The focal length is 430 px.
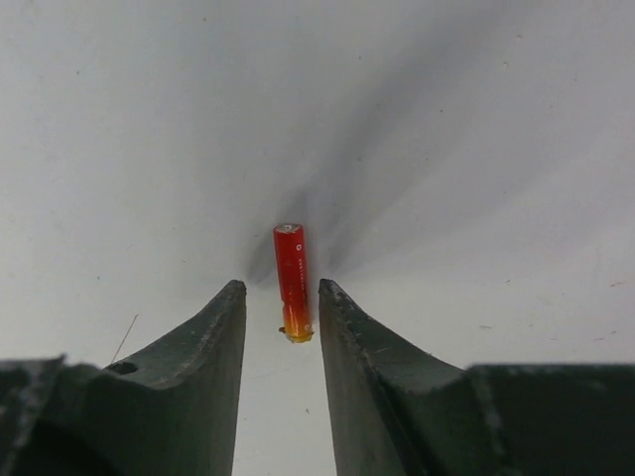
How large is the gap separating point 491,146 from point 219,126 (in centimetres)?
9.0

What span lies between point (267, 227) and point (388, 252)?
44 millimetres

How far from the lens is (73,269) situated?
0.147 m

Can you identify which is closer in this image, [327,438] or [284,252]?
[284,252]

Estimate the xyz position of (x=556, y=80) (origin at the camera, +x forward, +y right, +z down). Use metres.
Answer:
(0.141, 0.075, -0.050)

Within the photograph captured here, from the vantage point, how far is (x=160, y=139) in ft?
0.444

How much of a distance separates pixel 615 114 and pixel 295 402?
15.4cm

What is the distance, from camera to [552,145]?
0.148 m

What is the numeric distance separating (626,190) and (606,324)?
0.054m

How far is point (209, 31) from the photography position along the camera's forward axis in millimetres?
127

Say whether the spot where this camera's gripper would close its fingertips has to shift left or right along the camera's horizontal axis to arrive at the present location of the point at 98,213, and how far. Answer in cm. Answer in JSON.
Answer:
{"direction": "left", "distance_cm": 6.3}

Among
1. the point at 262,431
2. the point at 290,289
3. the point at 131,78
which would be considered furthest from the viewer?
the point at 262,431

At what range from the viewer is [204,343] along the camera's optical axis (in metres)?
0.088

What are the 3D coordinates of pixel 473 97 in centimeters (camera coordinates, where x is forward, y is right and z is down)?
(14.1, 5.0, -4.5)

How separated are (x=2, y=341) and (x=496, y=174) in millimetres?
192

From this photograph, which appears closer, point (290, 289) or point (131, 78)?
point (131, 78)

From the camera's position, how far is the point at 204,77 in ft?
0.429

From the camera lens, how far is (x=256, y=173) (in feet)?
0.466

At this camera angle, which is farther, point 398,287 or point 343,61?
point 398,287

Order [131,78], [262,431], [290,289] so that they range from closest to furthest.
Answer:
1. [131,78]
2. [290,289]
3. [262,431]

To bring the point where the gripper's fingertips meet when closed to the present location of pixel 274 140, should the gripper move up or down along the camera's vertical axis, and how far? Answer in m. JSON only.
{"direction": "up", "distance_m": 0.050}

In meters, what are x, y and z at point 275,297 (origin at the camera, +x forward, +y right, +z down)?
(0.158, -0.016, 0.022)

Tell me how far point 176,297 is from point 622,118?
16.4cm

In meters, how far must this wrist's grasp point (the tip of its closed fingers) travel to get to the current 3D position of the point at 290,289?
0.003

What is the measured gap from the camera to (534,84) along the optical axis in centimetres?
14.1

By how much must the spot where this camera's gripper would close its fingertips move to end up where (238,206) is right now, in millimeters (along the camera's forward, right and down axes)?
(-4, -15, -28)

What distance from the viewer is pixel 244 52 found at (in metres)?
0.129
